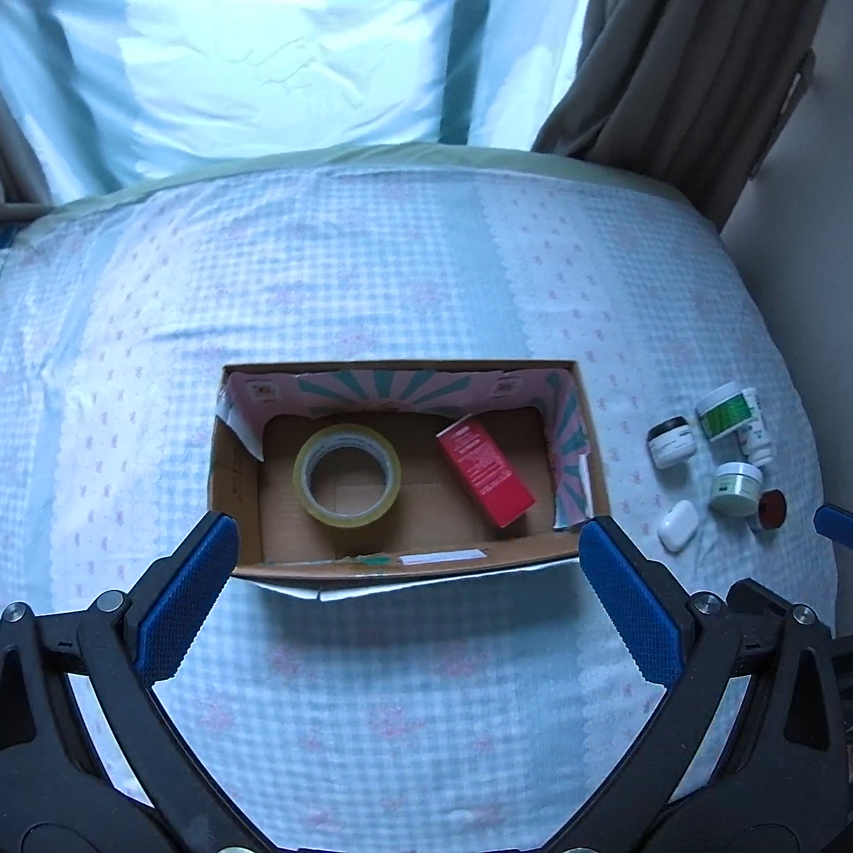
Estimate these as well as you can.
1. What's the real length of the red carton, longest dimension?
10.8 centimeters
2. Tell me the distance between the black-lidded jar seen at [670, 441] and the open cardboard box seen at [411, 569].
31.3 centimeters
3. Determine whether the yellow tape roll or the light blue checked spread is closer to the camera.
the yellow tape roll
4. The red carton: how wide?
4.8 centimeters
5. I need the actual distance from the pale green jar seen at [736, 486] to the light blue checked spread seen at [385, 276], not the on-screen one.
50.2 centimeters
